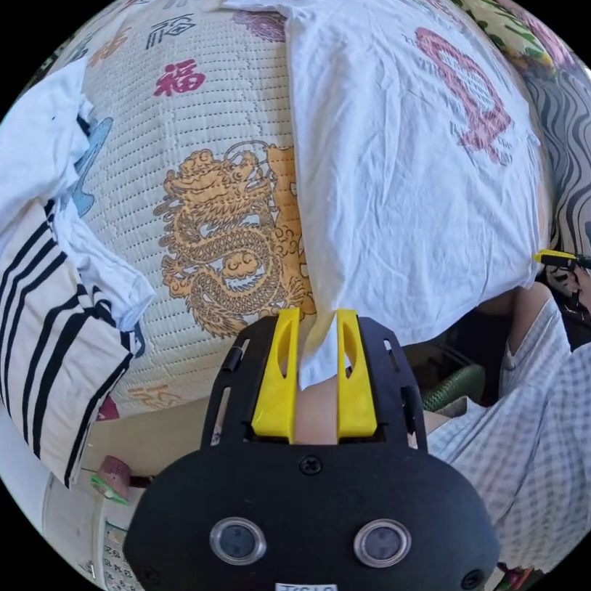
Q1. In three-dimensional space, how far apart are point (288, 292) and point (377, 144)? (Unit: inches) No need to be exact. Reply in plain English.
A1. Taking depth into account, point (288, 292) and point (377, 144) are 7 inches apart.

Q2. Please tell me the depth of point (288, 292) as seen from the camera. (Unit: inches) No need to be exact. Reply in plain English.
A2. From where the picture was taken, point (288, 292) is about 7 inches away.

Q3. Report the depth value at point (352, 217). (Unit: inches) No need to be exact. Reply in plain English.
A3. The range from the camera to point (352, 217) is 7 inches.

